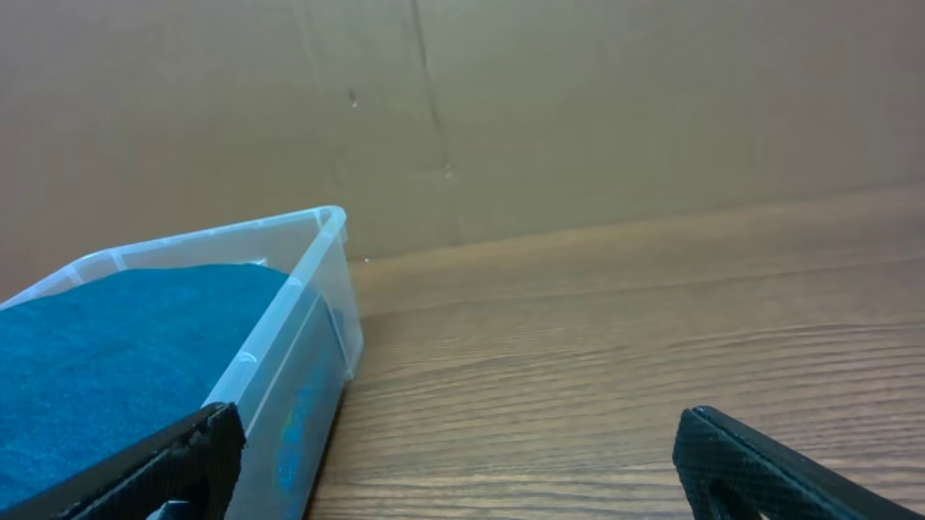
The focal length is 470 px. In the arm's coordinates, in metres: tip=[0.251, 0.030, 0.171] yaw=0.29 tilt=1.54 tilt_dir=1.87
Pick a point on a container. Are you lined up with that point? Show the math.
Container: pixel (288, 360)
Going straight down, the gripper lands: below the image
Offset right in the image ~ -0.122 m
Offset up in the image ~ 0.154 m
Image right, in the arm's axes = (cos(yaw), sin(yaw)) = (cos(0.29), sin(0.29)) = (0.958, 0.286)
Image up, in the arm's axes = (-sin(yaw), cos(yaw)) = (-0.286, 0.958)
Move = offset right * image right + offset up * image up = -0.122 * (0.958, 0.286) + 0.154 * (-0.286, 0.958) = (-0.161, 0.113) m
Target = tip + move = (0.251, 0.030) + (-0.161, 0.113) = (0.090, 0.143) m
Distance to move = sqrt((-0.161)**2 + 0.113**2) = 0.197 m
Lined up (within 0.02 m)? 0.197 >= 0.02, so no
